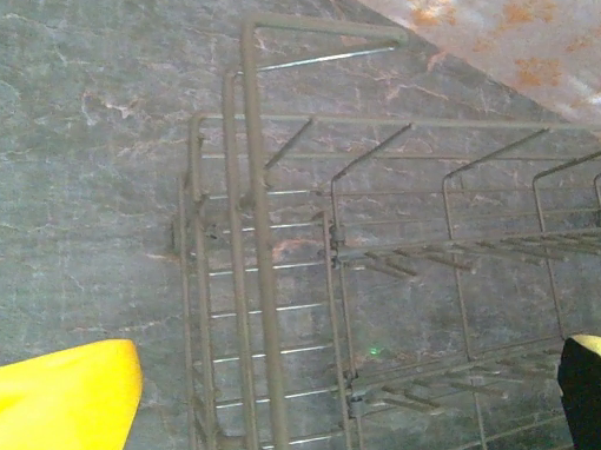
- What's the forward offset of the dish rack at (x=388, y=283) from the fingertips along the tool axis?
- Something like 26.9 centimeters.
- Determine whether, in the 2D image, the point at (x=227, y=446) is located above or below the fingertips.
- In the 2D image, the point at (x=227, y=446) is below the fingertips.
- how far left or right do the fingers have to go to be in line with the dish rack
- Should be 3.6 centimeters to the right.
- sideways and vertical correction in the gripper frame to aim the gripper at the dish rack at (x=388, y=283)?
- Move the gripper 3.6 centimeters to the right and 18.4 centimeters down.
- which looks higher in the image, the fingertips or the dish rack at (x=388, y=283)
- In the image, the dish rack at (x=388, y=283) appears higher than the fingertips.
